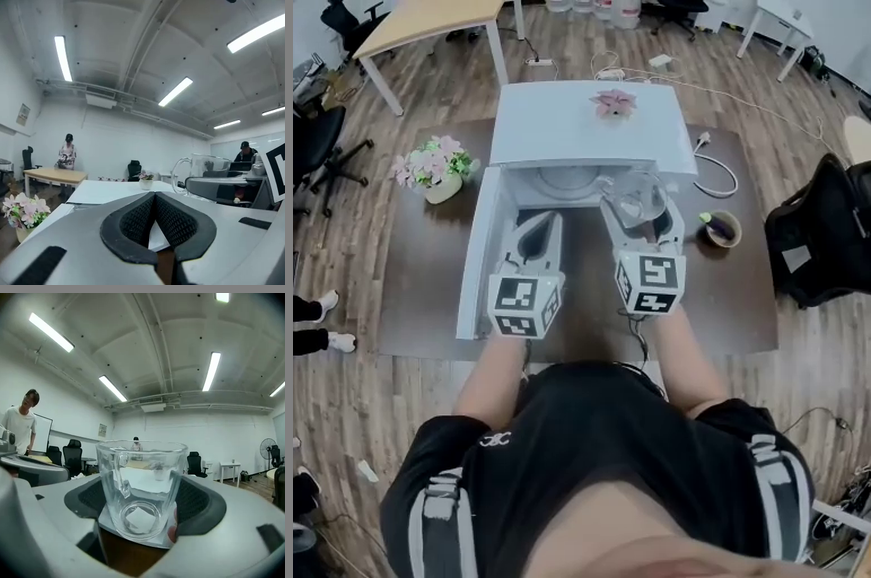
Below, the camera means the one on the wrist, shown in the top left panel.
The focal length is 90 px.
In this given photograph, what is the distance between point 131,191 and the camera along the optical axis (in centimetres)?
37.8

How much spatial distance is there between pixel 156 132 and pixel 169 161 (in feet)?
4.85

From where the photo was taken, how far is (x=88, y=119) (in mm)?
3274

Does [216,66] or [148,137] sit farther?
[148,137]

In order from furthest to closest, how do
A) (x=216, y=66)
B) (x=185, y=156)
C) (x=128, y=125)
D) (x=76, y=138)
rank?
(x=185, y=156) > (x=128, y=125) > (x=76, y=138) > (x=216, y=66)

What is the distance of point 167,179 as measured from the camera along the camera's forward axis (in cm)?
343.8

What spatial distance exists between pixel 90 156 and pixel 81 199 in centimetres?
332.5

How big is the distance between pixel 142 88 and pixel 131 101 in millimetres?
670

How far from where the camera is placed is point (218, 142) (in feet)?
15.64

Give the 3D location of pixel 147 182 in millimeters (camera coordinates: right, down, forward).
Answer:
(20, 172, 393)

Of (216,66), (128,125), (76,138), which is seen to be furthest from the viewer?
(128,125)

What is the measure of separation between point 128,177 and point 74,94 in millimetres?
3833

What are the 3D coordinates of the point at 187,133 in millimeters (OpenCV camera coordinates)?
(2473, -505, 4928)

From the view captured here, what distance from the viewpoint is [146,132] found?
4.03 m

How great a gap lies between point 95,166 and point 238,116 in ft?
23.71

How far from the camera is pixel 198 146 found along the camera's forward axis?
5151 millimetres

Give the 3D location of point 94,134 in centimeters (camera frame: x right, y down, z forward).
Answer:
(-172.3, -27.6, 328.0)

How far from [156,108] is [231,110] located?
3.78 meters

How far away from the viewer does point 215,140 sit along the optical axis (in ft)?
16.22

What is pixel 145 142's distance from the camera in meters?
3.94

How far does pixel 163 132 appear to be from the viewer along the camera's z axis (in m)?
4.35

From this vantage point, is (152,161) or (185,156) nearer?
(152,161)
